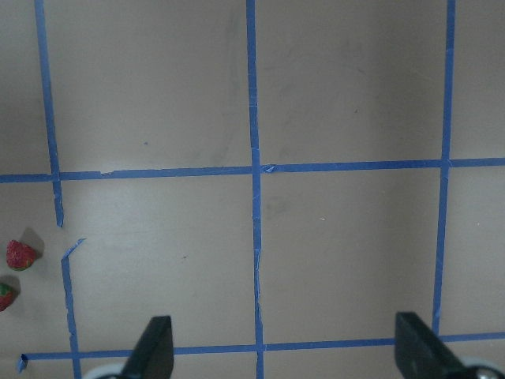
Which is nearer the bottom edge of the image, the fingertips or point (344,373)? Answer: Point (344,373).
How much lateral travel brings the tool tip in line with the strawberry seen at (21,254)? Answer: 11.4 in to the left.
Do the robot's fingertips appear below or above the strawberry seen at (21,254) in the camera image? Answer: Below.
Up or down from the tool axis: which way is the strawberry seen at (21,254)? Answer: Down.
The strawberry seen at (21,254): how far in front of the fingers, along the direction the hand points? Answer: About 10.4 in.
